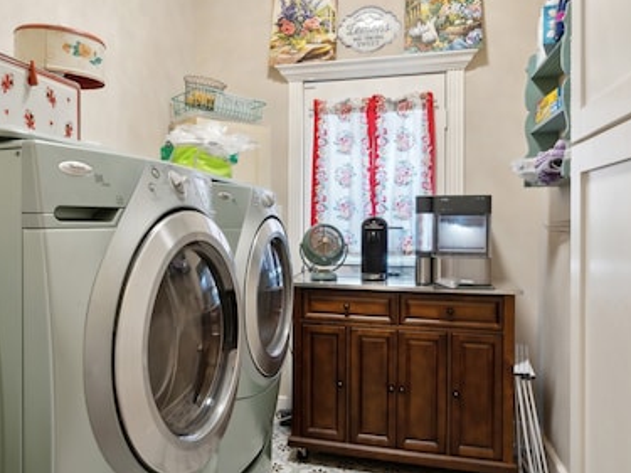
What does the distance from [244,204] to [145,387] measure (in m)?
0.75

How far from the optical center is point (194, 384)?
1.22 m

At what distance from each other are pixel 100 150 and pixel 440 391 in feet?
6.20

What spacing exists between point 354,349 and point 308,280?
406 millimetres

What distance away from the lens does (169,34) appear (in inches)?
109

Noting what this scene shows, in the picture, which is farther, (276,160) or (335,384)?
(276,160)

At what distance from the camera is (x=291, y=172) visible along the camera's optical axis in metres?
3.01

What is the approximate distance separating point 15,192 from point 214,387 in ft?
2.29

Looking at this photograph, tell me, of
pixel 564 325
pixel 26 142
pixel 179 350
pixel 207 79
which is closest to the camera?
pixel 26 142

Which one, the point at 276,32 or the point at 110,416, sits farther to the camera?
the point at 276,32

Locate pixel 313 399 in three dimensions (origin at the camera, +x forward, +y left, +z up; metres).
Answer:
(2.44, 0.02, -0.75)

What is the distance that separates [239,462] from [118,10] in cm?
197

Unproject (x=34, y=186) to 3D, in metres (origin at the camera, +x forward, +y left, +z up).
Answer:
(0.75, 0.42, 0.08)

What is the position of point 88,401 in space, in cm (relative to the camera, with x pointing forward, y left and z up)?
(82, 37, -26)

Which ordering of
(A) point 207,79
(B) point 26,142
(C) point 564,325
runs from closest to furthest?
(B) point 26,142, (C) point 564,325, (A) point 207,79

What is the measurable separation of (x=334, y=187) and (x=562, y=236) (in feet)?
3.99

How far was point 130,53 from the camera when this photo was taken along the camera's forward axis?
2398 mm

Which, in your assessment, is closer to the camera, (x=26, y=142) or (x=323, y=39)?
(x=26, y=142)

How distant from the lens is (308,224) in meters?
3.00

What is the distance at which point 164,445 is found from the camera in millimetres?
975

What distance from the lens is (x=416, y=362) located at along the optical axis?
234cm

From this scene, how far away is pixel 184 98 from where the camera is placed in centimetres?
260

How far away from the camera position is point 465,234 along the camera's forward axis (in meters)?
2.56
